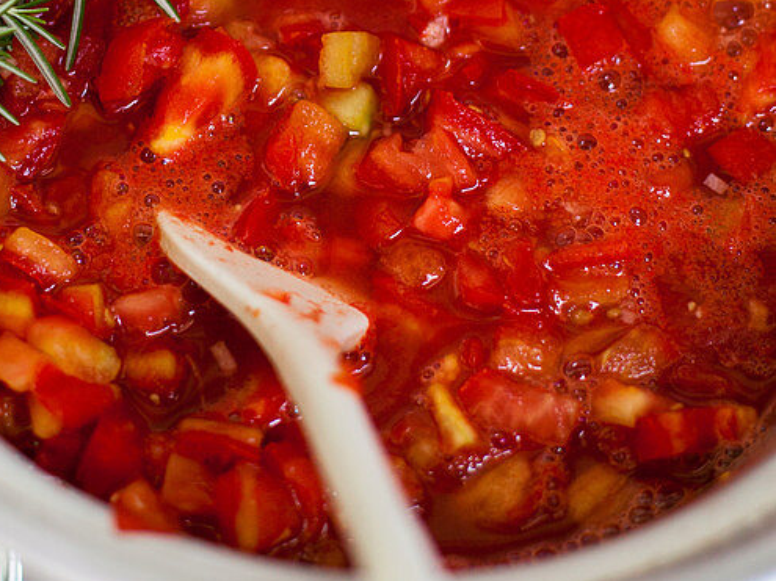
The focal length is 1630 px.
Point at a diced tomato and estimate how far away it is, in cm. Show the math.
Location: (203, 91)
Edge pixels: (157, 154), (239, 43)
Apparent size = √((239 − 157)² + (154 − 43)²) = 138 px
Physical size ≈ 3.0 cm
Distance = focal length × physical size ÷ apparent size = 1630 × 3.0 ÷ 138 = 35.4 cm
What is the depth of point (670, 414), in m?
0.350
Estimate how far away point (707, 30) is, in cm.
38.5
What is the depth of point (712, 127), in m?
0.378
